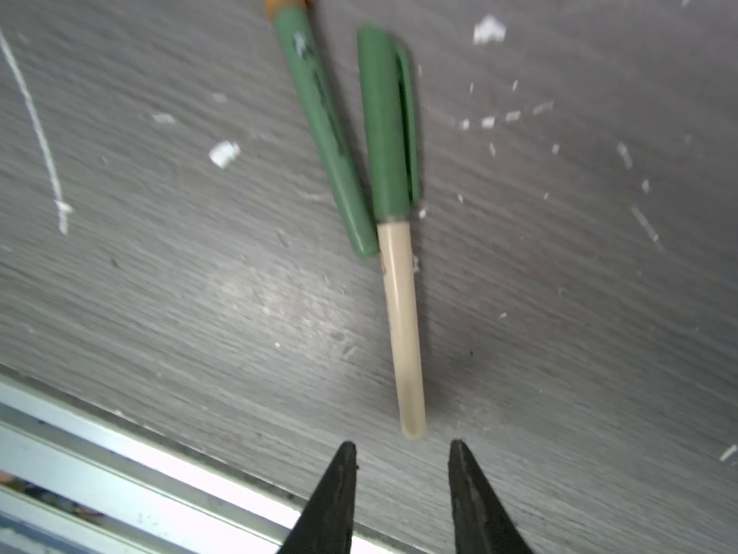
Operator: the green pen cap at (383, 60) broader than 3 centimetres
Robot: no
